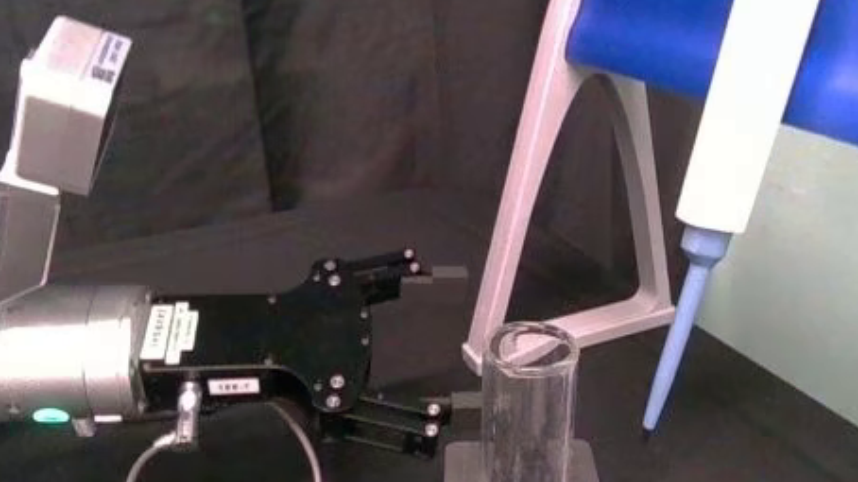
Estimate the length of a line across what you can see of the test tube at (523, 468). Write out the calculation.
Actual size ≈ 1.6 cm
Edge pixels: (482, 468), (567, 468)
Size in pixels = 567 - 482 = 85 px
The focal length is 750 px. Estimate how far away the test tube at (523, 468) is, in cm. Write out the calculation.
Depth = focal length * actual size / size in pixels = 750 * 1.6 / 85 = 14.1 cm
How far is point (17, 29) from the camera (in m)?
0.614
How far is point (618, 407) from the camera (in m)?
0.464
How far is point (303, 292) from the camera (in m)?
0.351
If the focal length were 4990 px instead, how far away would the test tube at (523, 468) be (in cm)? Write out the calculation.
Depth = focal length * actual size / size in pixels = 4990 * 1.6 / 85 = 93.9 cm
